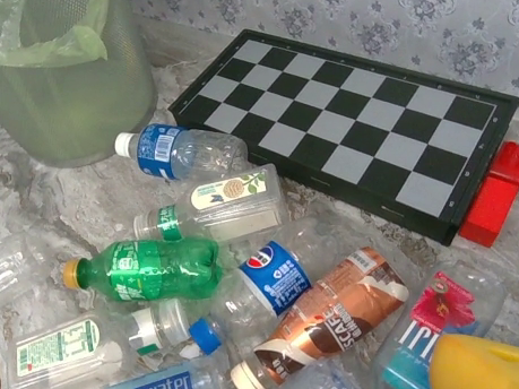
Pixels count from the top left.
1. If I drag the green bottle @ (133, 270) straight away from the blue label @ (271, 270), which way does it move in the image, left or right?
Left
2. After rotating the image 360 degrees, does the green bottle @ (133, 270) appear to the left of the blue label @ (271, 270)?
Yes
